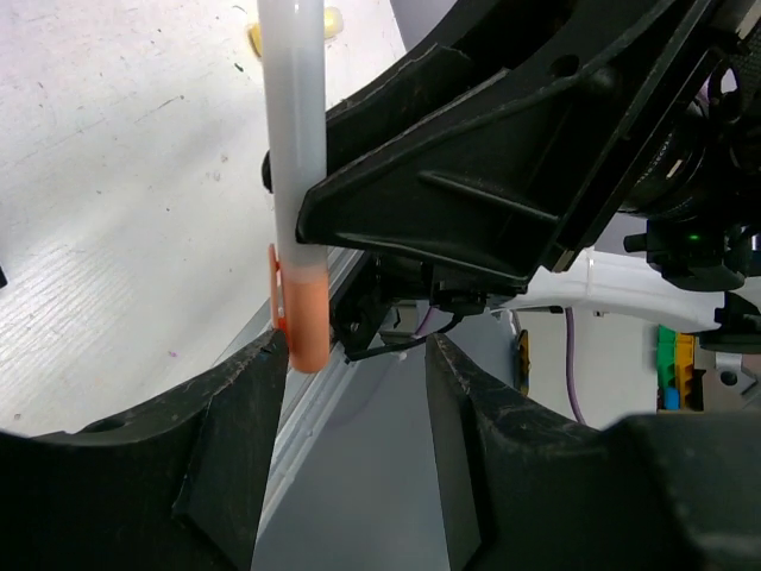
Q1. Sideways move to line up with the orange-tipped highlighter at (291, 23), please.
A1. Seen from the wrist camera, the orange-tipped highlighter at (291, 23) is offset from the fingertips by 1.1 centimetres to the left.

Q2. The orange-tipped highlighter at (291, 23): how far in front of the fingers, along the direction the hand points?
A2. Along the gripper's pointing direction, the orange-tipped highlighter at (291, 23) lies ahead of the fingertips by 2.2 centimetres.

